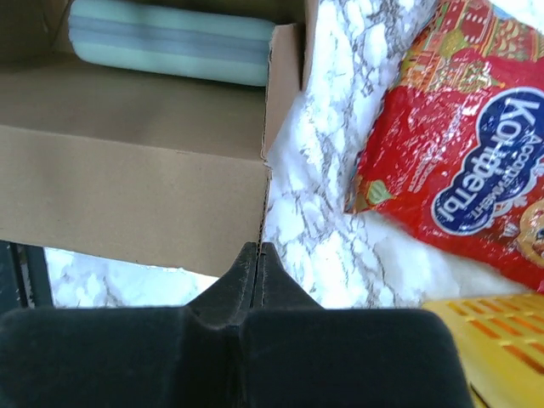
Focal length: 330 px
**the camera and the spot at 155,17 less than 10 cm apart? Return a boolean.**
false

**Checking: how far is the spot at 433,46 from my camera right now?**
The range from the camera to the spot at 433,46 is 27.3 cm.

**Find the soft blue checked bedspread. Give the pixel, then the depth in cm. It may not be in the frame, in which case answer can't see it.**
can't see it

